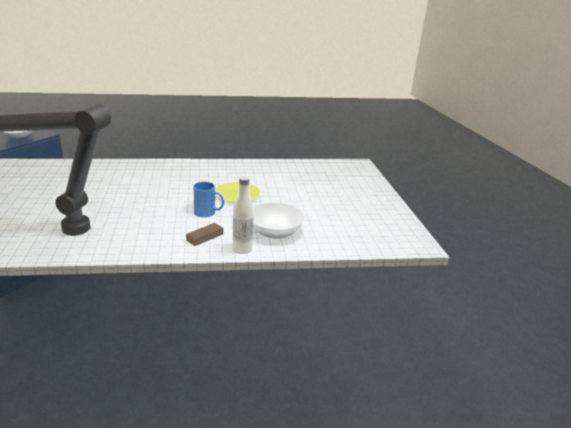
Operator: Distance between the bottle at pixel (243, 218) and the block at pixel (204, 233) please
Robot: ~16 cm
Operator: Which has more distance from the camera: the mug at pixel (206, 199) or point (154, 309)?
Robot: Point (154, 309)
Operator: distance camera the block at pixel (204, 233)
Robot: ~143 cm
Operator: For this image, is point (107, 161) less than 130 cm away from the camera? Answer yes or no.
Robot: No
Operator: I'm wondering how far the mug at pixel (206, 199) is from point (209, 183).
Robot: ~7 cm
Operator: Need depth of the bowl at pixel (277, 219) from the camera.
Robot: ~157 cm
